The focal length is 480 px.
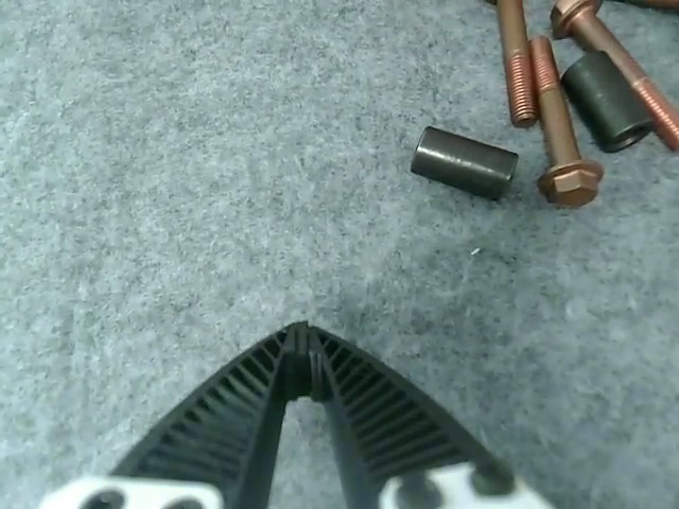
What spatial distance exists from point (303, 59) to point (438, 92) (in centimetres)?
6.0

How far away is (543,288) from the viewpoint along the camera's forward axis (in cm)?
16.5

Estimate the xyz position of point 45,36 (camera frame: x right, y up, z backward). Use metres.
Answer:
(-0.139, 0.104, -0.228)

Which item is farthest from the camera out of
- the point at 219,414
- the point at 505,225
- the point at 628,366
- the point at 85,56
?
the point at 85,56

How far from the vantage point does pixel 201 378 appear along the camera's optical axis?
0.539ft

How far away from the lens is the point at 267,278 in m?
0.175

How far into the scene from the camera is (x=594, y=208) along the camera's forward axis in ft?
0.571

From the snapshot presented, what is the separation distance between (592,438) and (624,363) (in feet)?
0.087

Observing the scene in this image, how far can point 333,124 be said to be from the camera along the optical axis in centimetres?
19.6

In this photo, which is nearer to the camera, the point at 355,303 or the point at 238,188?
the point at 355,303

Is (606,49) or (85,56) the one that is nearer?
(606,49)

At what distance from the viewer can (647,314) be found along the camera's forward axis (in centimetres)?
16.0

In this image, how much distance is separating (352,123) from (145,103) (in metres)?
0.091

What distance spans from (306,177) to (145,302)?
0.076 metres

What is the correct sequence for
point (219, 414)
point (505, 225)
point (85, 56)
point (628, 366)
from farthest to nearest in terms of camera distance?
point (85, 56) → point (505, 225) → point (628, 366) → point (219, 414)

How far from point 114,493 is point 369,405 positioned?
48mm

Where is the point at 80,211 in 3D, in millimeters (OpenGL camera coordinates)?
(-103, 17, -192)

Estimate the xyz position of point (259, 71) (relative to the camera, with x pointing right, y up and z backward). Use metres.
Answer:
(-0.034, 0.080, -0.209)

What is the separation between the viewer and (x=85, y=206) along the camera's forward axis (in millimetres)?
193

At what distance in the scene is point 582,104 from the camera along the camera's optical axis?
180 millimetres

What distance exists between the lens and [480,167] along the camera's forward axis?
16.7 centimetres

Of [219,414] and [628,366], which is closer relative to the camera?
[219,414]
